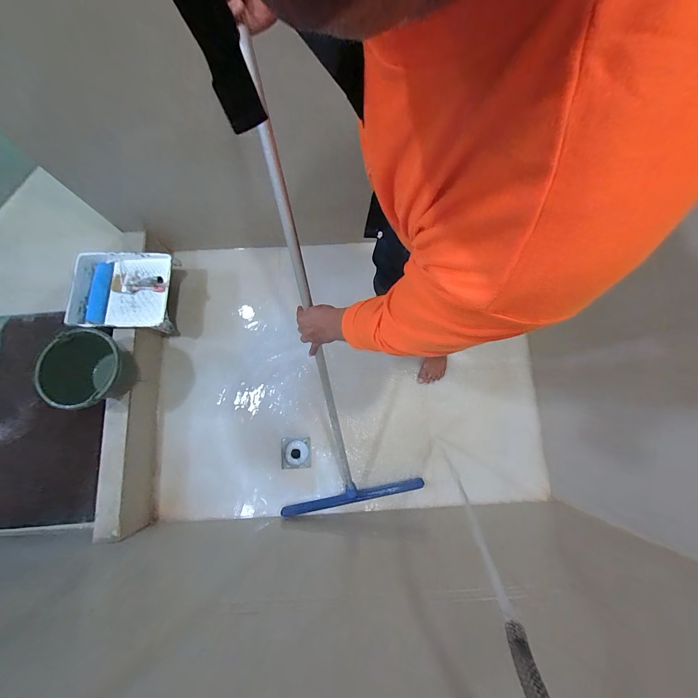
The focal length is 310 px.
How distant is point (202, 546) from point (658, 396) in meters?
1.607

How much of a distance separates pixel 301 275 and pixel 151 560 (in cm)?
111.9

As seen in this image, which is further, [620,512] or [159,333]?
[159,333]

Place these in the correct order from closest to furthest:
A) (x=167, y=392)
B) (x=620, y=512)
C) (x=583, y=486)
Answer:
(x=620, y=512)
(x=583, y=486)
(x=167, y=392)

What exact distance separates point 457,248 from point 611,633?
1.196 metres

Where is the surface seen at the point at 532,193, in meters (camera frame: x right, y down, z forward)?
(0.087, -0.074, 0.146)

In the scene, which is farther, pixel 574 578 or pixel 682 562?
pixel 574 578

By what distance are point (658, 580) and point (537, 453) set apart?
0.490m

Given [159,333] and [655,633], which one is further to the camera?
[159,333]

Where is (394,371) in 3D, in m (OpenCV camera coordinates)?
(0.192, 0.095, 1.310)

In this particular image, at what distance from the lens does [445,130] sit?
6.85 inches

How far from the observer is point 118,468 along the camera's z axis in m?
1.065

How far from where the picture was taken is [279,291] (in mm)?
1438

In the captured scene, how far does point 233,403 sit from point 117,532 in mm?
563

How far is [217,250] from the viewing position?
1469 millimetres

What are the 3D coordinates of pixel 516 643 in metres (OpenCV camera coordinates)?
(0.179, 0.313, 0.330)

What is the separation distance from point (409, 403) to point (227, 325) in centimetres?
89.8

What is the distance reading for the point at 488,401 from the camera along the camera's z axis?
51.36 inches

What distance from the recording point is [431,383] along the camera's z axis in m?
1.309

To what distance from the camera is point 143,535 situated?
3.607 ft

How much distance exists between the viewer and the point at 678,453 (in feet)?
2.834

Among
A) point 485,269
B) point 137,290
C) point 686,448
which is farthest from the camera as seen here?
point 137,290

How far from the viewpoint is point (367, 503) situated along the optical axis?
1187mm
